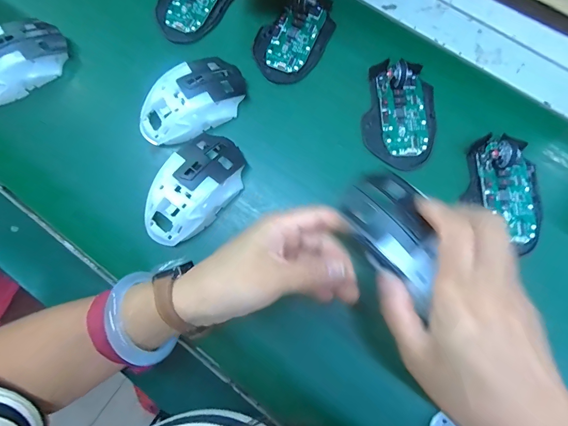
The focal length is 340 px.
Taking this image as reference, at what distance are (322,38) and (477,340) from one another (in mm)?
323

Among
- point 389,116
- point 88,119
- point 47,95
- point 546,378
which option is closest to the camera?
point 546,378

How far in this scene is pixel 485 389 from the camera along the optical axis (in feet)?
0.611

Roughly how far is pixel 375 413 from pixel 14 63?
48.1 cm

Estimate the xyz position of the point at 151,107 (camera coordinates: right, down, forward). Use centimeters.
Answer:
(-13.4, -10.9, 33.7)

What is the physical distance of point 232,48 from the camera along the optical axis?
0.359 m

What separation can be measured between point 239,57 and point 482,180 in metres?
0.284

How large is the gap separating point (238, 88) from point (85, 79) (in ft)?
0.631

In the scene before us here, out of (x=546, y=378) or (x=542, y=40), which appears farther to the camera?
(x=542, y=40)

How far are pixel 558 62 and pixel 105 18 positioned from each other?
0.517m

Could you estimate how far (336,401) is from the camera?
311mm

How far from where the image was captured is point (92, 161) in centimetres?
47.6

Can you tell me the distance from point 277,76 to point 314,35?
6.4cm

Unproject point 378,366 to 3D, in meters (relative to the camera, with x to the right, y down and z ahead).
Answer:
(0.085, 0.135, 0.314)

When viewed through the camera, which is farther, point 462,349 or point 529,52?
point 529,52

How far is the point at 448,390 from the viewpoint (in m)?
0.192

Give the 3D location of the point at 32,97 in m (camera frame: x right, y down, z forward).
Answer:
(-0.277, -0.129, 0.370)

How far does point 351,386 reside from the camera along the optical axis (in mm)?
313

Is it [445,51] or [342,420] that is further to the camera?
[445,51]

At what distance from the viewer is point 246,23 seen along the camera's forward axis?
0.366 metres

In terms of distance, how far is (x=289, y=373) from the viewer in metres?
0.322

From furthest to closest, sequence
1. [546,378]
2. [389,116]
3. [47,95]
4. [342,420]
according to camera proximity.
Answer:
[47,95] → [389,116] → [342,420] → [546,378]

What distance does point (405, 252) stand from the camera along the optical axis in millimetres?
225
